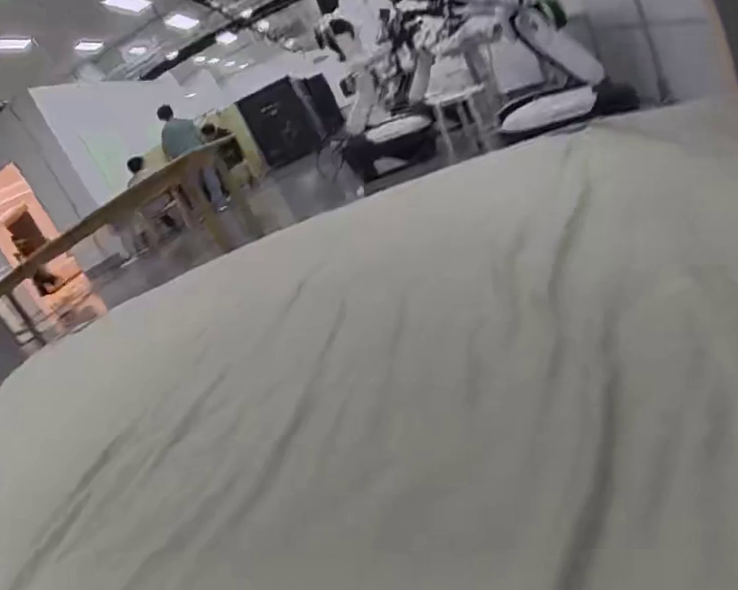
Operator: Next: depth of the spot at pixel (563, 154) minus depth of the spot at pixel (406, 454).
Robot: Approx. 21.0in.
Operator: Next: depth of the spot at pixel (182, 250) minus depth of the spot at pixel (461, 374).
Robot: Approx. 200.7in.
Operator: Next: depth of the spot at pixel (40, 179) minus depth of the spot at pixel (555, 31).
Robot: Approx. 158.3in.
Operator: The spot at pixel (676, 222) — depth?
Robot: Approx. 17.6in.
